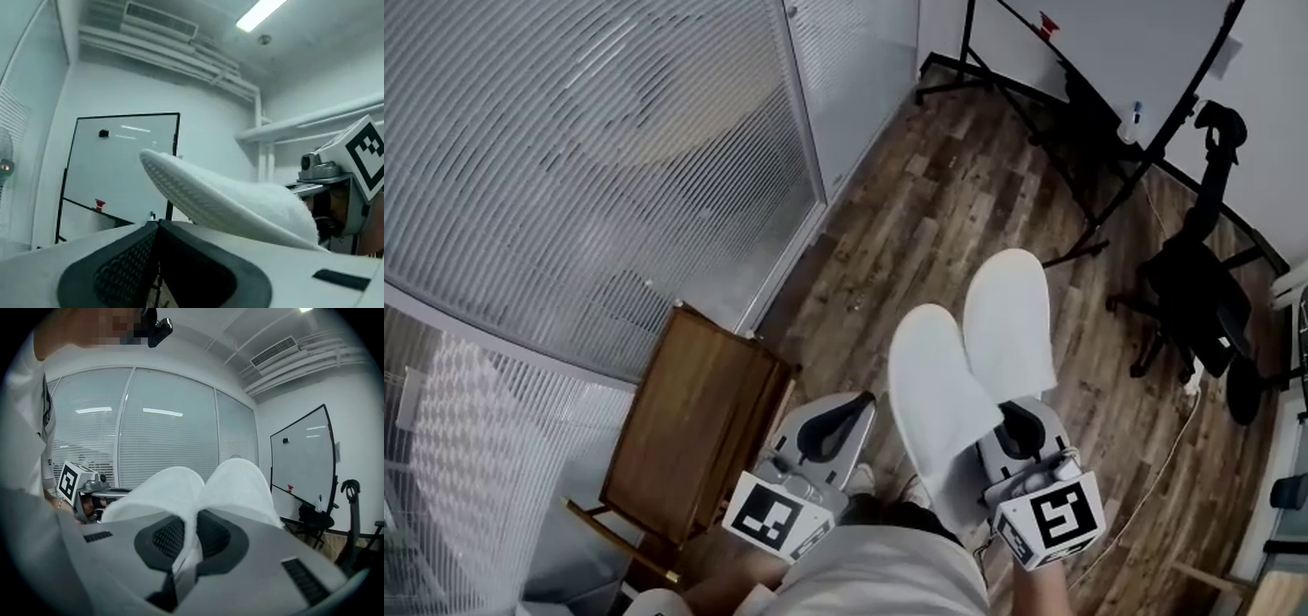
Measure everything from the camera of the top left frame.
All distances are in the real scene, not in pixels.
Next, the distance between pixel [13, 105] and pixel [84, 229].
1.63 metres
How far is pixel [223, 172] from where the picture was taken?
2.77 metres
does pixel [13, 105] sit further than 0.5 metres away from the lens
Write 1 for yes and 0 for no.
1
